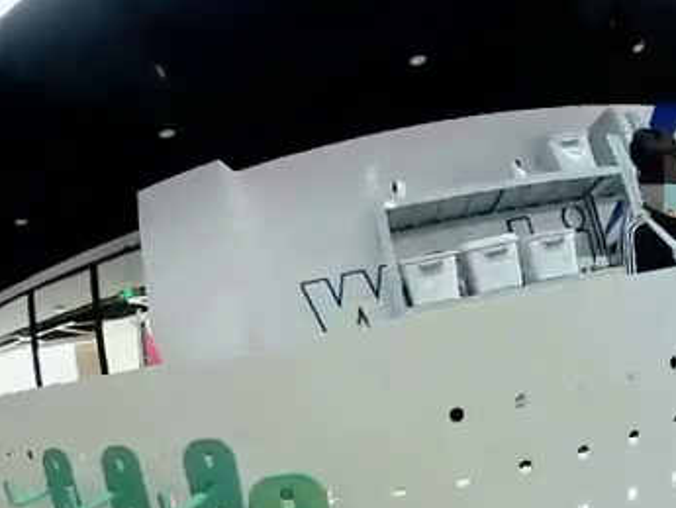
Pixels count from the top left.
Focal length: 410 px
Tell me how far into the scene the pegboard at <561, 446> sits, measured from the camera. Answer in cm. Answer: 13.4 cm.
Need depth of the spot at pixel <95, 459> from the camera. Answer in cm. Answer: 16.3 cm.
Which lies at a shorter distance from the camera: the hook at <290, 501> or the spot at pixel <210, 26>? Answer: The hook at <290, 501>.
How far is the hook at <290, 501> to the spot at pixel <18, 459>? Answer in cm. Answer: 19.5 cm.
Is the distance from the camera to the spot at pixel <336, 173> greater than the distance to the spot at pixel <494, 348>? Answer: Yes.
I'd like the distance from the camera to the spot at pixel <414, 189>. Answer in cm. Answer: 267.5 cm.
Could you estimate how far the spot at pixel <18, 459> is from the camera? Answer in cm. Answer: 17.2 cm.
